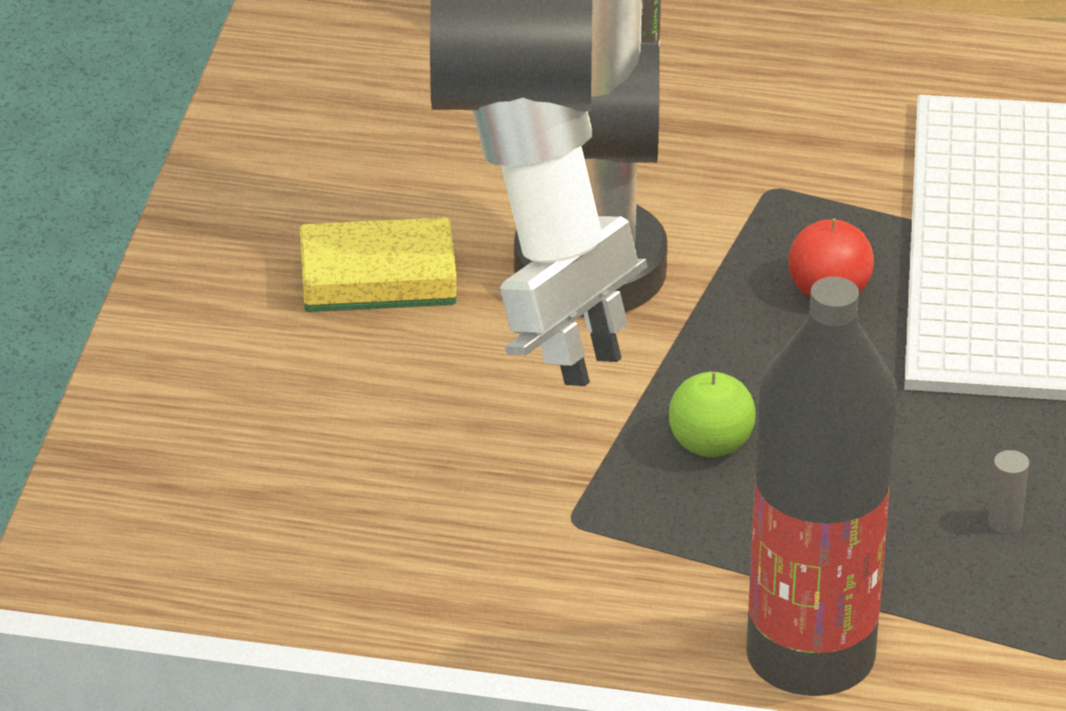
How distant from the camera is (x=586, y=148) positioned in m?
2.824

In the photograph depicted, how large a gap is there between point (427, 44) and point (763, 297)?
424 millimetres

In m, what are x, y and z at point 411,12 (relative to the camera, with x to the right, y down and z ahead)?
(-0.101, -0.285, 3.220)

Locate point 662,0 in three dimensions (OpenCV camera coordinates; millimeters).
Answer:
(108, -296, 3236)

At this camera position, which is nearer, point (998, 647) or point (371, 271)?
point (998, 647)

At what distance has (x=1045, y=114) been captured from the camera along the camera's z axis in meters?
3.086

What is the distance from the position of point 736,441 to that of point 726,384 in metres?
0.041

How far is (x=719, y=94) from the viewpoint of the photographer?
3.132 metres

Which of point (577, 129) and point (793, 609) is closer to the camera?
point (577, 129)

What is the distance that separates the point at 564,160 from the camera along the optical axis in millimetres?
2339

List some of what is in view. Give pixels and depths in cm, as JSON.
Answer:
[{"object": "keyboard", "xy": [988, 249], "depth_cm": 294.5}, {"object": "sponge", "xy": [377, 265], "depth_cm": 291.1}]

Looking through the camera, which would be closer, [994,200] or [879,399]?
[879,399]

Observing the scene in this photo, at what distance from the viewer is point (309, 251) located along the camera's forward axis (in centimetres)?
292.3

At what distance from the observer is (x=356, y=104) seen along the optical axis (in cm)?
312.0

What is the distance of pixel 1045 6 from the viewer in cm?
471.7

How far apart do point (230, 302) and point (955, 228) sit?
1.826 ft

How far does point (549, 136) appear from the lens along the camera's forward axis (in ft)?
7.617

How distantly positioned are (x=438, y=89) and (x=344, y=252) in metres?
0.628
